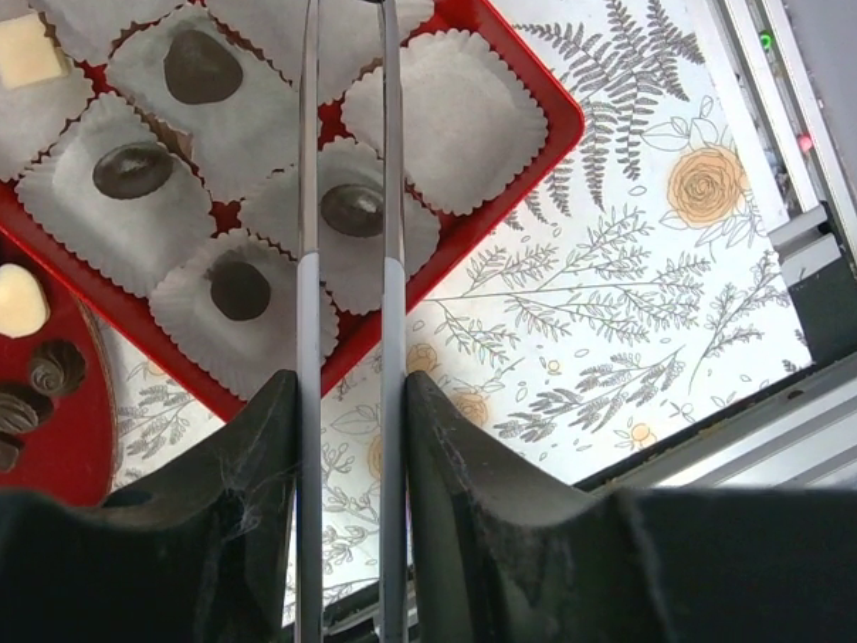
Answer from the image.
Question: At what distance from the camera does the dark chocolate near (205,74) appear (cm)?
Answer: 27.5

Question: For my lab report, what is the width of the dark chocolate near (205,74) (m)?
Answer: 0.033

